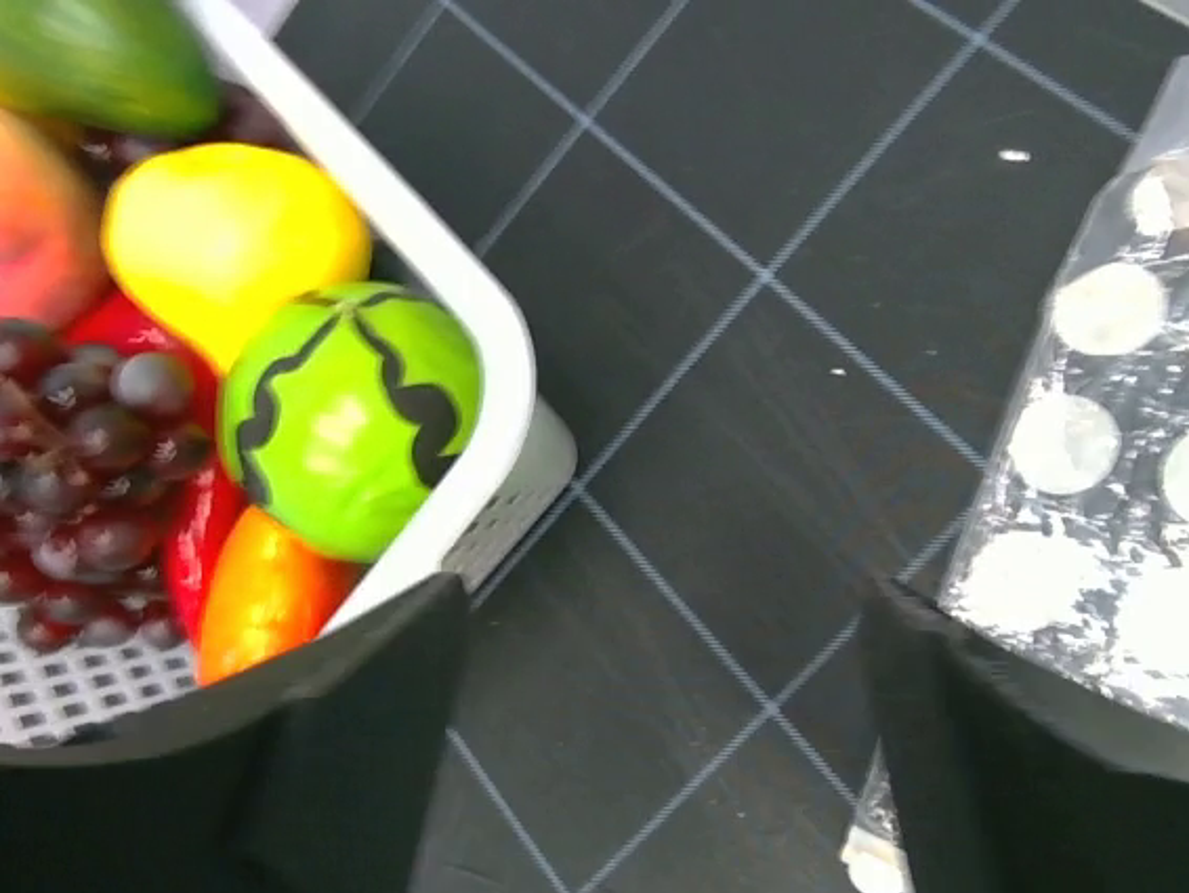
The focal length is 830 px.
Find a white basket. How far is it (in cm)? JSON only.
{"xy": [91, 673], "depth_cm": 32.5}
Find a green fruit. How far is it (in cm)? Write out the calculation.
Pixel: (351, 398)
Edge pixels: (267, 512), (429, 300)
Apparent size = sqrt((429 - 267)^2 + (512 - 300)^2) = 267 px
Real size ≈ 7.3 cm
Depth = focal length * real size / apparent size = 830 * 7.3 / 267 = 22.7 cm
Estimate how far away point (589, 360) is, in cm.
31.6
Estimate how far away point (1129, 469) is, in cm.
24.1
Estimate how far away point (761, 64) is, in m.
0.304
